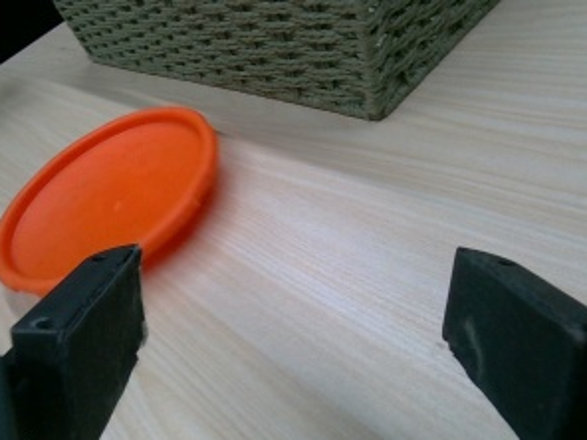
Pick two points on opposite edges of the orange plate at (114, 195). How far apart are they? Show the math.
Actual size ≈ 14.1 cm
Opposite edges: (4, 285), (207, 123)
Apparent size = √((207 − 4)² + (285 − 123)²) = 260 px
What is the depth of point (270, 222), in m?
0.217
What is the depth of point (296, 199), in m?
0.221
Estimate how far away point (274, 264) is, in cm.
19.9
